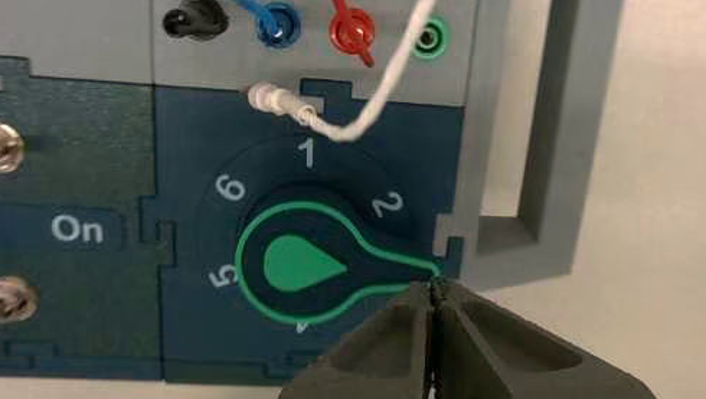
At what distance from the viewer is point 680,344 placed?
1.086 feet

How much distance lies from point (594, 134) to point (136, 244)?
160 millimetres

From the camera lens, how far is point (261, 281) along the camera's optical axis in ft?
0.64

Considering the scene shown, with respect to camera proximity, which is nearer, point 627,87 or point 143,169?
point 143,169

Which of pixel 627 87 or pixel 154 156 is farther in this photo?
pixel 627 87

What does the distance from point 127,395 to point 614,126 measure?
0.942 ft

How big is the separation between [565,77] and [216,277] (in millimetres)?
137

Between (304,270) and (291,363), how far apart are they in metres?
0.05

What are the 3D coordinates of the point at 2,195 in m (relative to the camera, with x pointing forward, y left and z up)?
(0.206, 0.114, 0.001)

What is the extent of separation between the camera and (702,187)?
0.30 meters

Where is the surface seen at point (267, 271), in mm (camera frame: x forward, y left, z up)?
(193, 26, -22)

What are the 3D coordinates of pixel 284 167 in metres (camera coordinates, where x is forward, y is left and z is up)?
(0.204, 0.022, 0.011)

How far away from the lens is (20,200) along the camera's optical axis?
0.21 meters

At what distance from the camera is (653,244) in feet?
1.02

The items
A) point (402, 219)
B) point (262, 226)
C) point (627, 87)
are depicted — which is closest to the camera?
point (262, 226)

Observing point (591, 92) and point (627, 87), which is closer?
point (591, 92)

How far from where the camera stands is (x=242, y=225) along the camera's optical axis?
20.8 centimetres

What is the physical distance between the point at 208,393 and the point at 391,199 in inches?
7.36

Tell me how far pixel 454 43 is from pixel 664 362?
247mm

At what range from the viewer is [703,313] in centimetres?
32.5

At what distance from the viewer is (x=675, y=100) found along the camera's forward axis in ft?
0.94

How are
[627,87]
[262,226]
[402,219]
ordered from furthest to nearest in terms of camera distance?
[627,87] → [402,219] → [262,226]

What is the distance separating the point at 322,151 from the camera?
0.20 metres
